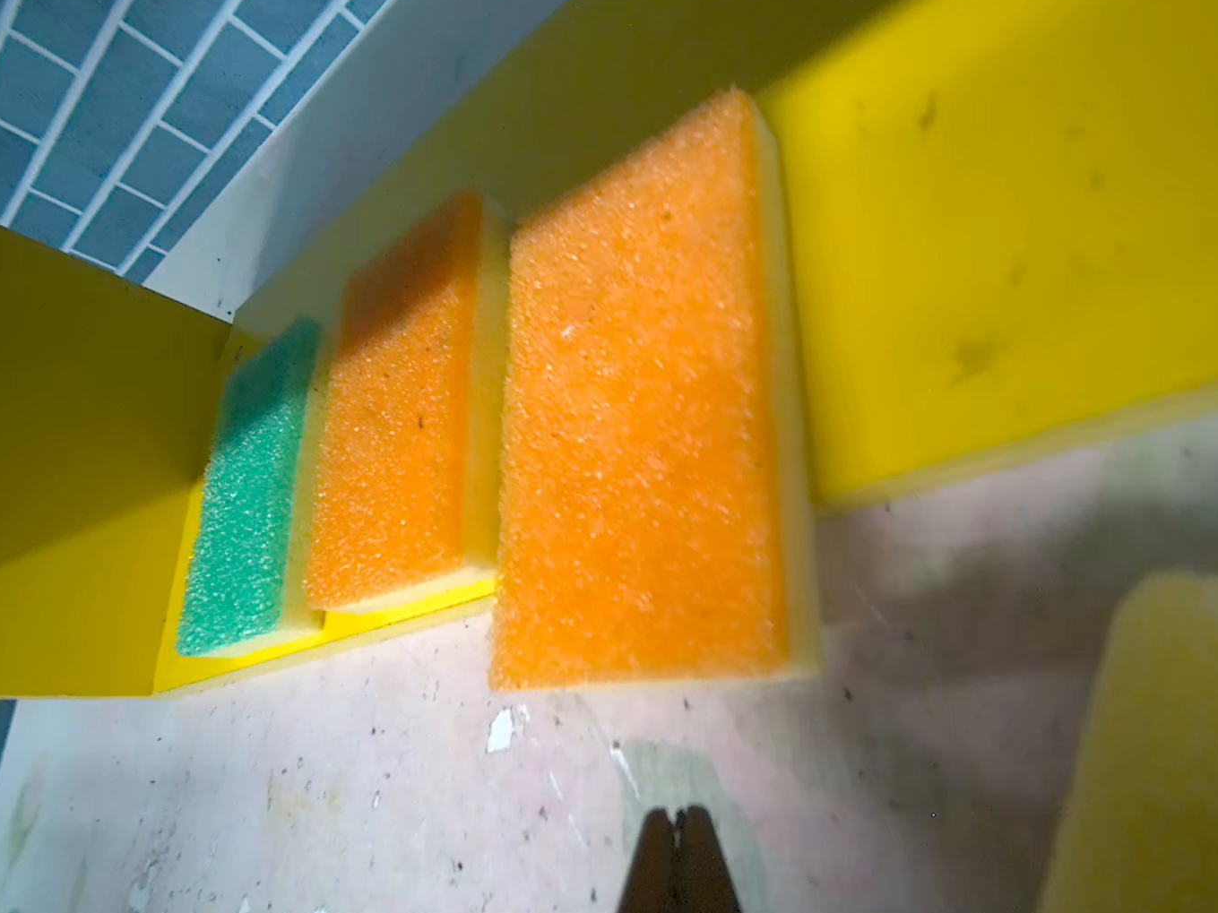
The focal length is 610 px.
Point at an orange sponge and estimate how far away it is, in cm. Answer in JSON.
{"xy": [658, 577], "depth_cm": 11.2}
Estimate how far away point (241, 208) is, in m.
0.437
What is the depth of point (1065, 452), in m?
0.108
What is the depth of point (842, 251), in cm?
13.1
